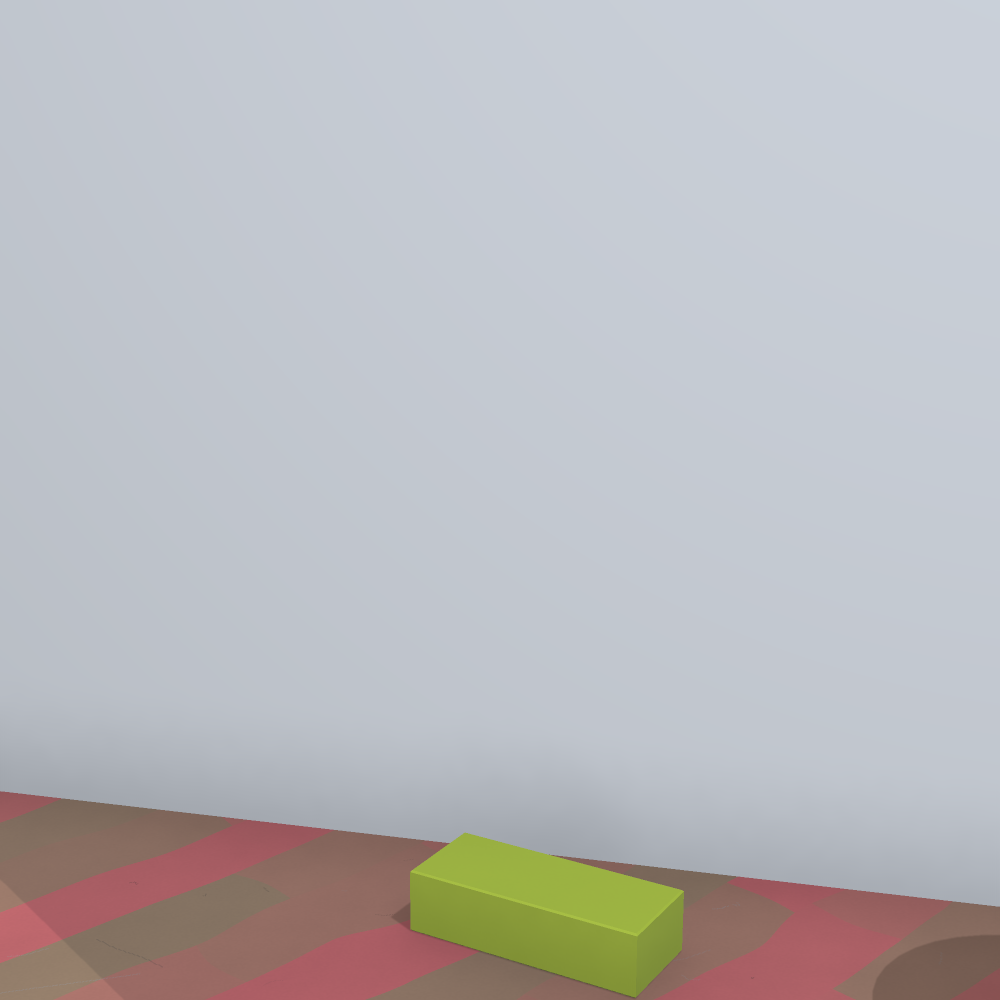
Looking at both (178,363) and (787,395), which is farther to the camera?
(178,363)

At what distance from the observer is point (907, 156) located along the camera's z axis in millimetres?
437

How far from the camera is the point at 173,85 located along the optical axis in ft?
1.574

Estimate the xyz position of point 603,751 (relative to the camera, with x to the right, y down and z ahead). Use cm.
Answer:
(3.0, 7.2, 49.8)

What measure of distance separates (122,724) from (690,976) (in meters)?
0.196

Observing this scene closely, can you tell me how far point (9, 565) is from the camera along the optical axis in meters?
0.530

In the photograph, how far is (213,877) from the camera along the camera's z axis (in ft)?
1.624

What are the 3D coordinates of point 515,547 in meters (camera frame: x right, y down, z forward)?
(0.004, 0.013, 0.489)

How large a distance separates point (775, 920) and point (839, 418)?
0.138 m

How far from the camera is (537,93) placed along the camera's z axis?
45.6 centimetres

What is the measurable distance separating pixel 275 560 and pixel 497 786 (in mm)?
93

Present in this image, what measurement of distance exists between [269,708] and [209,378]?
0.101 m

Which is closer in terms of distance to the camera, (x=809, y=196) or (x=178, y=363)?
(x=809, y=196)

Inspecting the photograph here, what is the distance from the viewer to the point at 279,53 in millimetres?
470

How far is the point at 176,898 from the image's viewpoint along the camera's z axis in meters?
0.483

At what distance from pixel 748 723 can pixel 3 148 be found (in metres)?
0.269

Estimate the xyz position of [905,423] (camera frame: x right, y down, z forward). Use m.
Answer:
(0.106, -0.020, 0.454)

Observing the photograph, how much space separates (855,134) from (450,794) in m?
0.221

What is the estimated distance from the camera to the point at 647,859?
0.503m

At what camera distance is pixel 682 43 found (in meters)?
0.444
